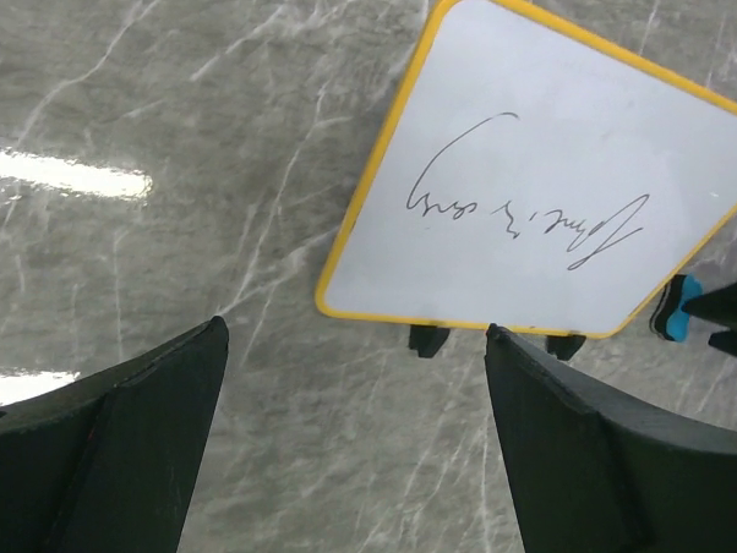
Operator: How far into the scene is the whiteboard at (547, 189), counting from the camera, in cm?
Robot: 29.7 centimeters
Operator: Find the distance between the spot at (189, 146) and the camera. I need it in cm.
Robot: 29.9 centimeters
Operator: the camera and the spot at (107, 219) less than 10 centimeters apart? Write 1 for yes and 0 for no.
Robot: 0
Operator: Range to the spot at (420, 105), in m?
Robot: 0.239 meters
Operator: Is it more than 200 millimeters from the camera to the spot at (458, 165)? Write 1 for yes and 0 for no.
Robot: 1
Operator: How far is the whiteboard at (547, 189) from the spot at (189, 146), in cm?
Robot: 22.6 centimeters
